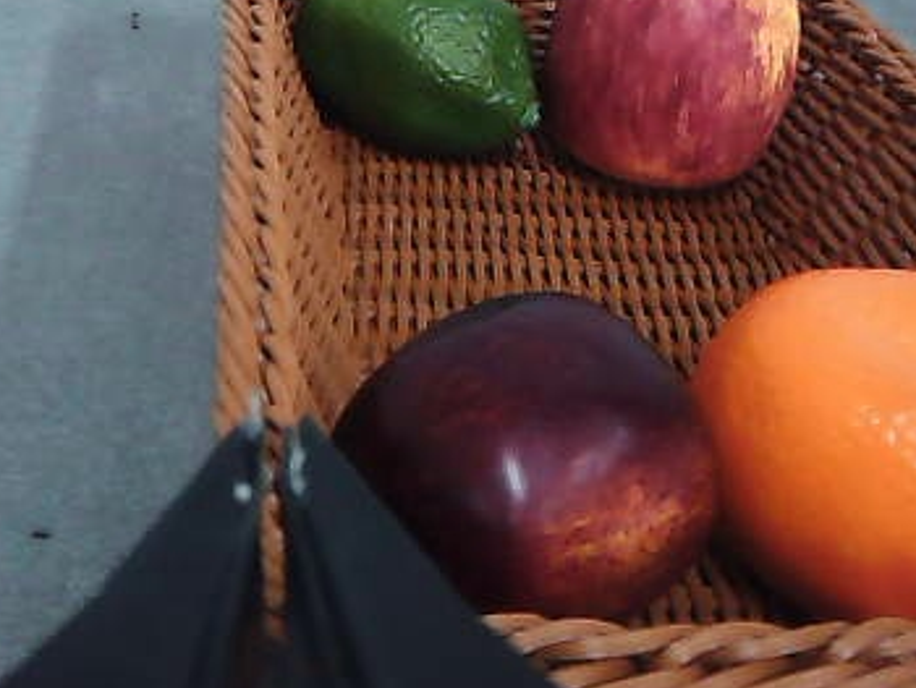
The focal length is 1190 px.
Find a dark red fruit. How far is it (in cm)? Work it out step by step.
Position in the image: (537, 451)
Edge pixels: (435, 325), (662, 592)
Size in pixels = √((662 − 435)² + (592 − 325)²) = 350 px
Physical size ≈ 5.9 cm
Distance from the camera = focal length × physical size / size in pixels = 1190 × 5.9 / 350 = 20.1 cm
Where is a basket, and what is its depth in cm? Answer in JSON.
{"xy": [278, 228], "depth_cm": 24.6}
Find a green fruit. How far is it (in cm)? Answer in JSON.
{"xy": [414, 48], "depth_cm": 34.7}
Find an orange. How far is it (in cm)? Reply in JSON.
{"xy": [904, 446], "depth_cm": 20.6}
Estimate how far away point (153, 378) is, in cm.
30.1
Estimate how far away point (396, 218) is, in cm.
34.9
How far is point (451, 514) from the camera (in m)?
0.20
